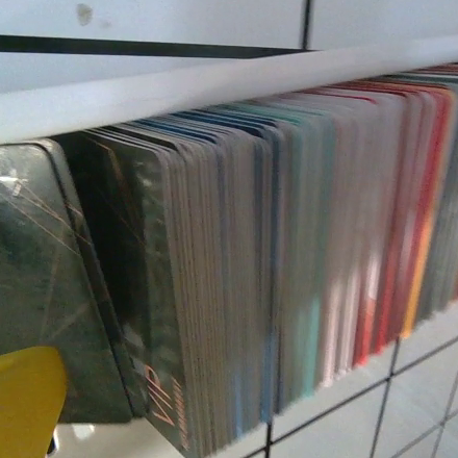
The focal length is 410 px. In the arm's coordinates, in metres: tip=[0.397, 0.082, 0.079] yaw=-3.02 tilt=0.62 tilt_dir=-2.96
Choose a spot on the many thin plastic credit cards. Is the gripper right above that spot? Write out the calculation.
Many thin plastic credit cards: at (337, 239)
Going straight down, the gripper lands at: (242, 343)
Gap right in the image ≈ 0.030 m
Gap up in the image ≈ 0.020 m
Image right, in the arm's axes = (cos(yaw), sin(yaw)) = (cos(-3.02), sin(-3.02)) = (-0.993, -0.121)
Image up, in the arm's axes = (-sin(yaw), cos(yaw)) = (0.121, -0.993)
Move = gap right × image right + gap up × image up = 0.030 × (-0.993, -0.121) + 0.020 × (0.121, -0.993) = (-0.027, -0.023) m
New position = tip + move = (0.397, 0.082) + (-0.027, -0.023) = (0.370, 0.059) m
Length of the move = √((-0.027)² + (-0.023)²) = 0.035 m
Lined up (within 0.02 m)? 0.035 ≥ 0.02, so no
